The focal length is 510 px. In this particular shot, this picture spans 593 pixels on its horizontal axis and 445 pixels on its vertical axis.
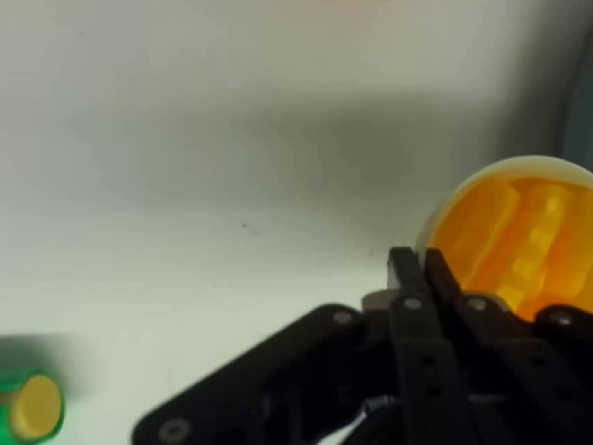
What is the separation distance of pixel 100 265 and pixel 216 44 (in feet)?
0.37

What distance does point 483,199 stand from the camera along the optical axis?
0.17 metres

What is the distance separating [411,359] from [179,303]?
0.16m

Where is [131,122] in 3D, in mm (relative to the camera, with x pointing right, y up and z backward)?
(-71, 44, -224)

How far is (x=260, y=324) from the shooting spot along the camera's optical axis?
24.3 centimetres

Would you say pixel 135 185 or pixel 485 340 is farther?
pixel 135 185

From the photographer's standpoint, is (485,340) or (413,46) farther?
(413,46)

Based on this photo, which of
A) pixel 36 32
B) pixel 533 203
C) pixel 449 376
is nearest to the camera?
pixel 449 376

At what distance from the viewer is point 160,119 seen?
0.736 feet

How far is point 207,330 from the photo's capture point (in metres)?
0.24

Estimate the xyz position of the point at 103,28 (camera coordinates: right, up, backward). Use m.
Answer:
(-0.081, 0.082, -0.217)

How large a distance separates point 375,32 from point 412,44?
17 mm

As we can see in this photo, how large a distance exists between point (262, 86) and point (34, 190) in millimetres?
111

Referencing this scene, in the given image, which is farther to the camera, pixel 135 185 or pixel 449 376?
pixel 135 185

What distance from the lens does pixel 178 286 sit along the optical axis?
0.783 ft

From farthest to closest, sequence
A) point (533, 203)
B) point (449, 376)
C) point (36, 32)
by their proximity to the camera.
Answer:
point (36, 32) > point (533, 203) > point (449, 376)

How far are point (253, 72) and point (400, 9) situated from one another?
0.07 metres

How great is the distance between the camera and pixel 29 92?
0.725 feet

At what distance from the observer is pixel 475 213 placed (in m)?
0.17

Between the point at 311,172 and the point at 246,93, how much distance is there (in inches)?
1.78

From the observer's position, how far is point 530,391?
88 mm

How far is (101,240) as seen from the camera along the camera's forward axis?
0.23 m

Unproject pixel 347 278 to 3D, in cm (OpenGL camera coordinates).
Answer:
(2.4, -2.7, -24.0)
